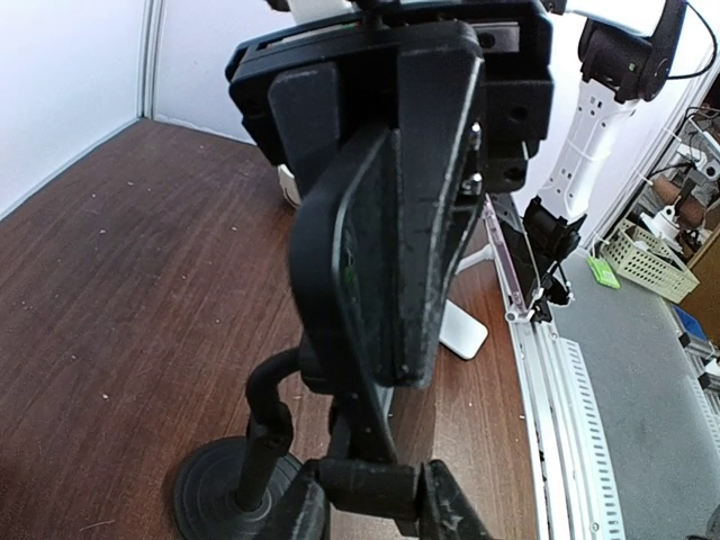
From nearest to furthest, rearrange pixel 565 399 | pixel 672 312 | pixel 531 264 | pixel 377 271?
pixel 377 271 → pixel 531 264 → pixel 565 399 → pixel 672 312

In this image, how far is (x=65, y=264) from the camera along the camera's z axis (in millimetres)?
331

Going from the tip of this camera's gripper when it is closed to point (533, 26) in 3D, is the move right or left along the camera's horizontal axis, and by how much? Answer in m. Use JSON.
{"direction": "right", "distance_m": 0.045}

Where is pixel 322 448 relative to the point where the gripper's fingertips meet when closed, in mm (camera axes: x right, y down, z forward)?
(-41, 88, 206)

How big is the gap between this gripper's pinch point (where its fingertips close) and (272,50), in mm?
125

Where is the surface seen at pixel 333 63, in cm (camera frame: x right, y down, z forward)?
(-0.9, -5.5, 8.4)

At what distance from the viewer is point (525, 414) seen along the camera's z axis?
0.391 metres

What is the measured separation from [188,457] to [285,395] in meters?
0.104

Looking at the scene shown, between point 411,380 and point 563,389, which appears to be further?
point 563,389

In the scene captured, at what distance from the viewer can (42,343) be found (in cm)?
26.3

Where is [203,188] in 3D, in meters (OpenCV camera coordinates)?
(-0.241, -0.135, 0.502)

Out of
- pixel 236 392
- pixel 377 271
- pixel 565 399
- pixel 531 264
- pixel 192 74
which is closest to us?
pixel 377 271

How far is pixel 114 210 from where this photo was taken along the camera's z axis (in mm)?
413

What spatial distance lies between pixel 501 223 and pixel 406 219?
29.8 centimetres

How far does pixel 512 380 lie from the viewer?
422 millimetres

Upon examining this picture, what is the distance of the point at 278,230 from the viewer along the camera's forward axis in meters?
0.486

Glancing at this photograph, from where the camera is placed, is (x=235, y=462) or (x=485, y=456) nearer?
(x=235, y=462)

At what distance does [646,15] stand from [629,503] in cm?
51.2

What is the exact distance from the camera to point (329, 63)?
0.084 m

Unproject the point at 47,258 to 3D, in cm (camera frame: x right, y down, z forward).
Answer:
(-37.0, -2.7, 32.7)

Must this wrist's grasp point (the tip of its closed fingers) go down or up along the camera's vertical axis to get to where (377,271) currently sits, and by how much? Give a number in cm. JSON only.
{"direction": "up", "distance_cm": 5.5}

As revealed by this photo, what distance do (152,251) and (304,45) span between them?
1.247 ft

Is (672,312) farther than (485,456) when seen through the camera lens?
Yes

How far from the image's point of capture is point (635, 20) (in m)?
0.216

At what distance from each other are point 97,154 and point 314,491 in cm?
64.8

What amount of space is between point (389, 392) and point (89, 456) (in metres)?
0.287

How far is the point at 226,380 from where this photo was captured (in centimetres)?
31.4
